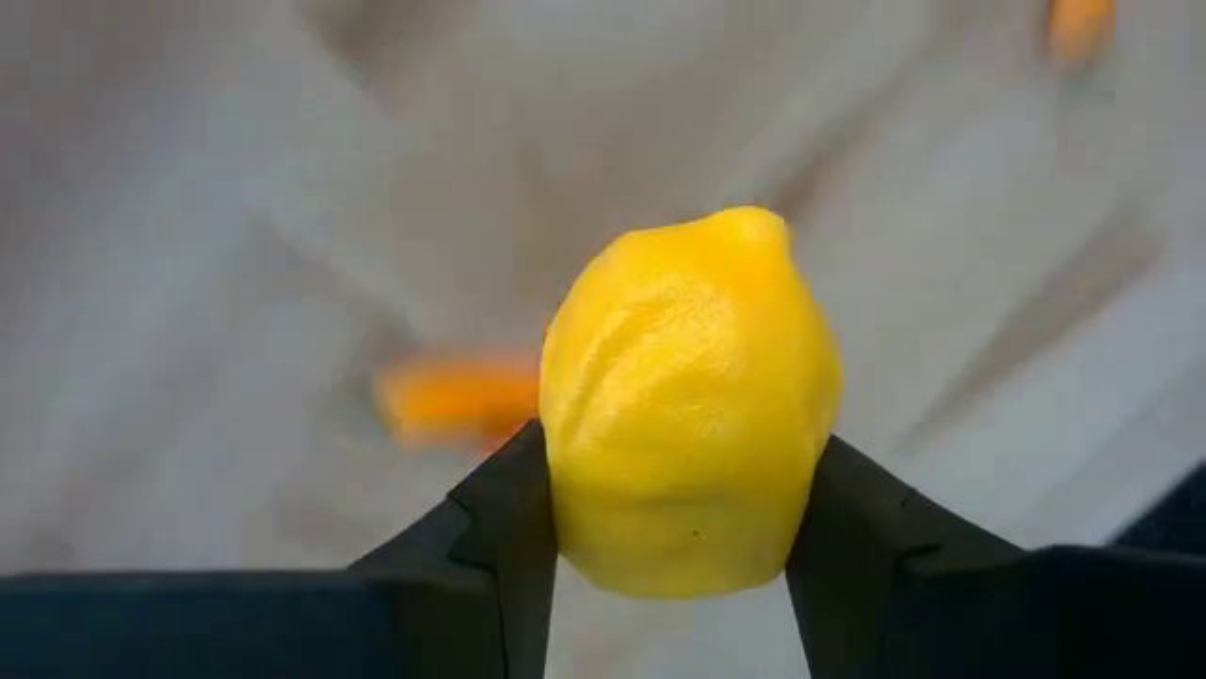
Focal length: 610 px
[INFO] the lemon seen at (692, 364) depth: 7.8 centimetres
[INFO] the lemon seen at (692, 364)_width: 4.2 centimetres
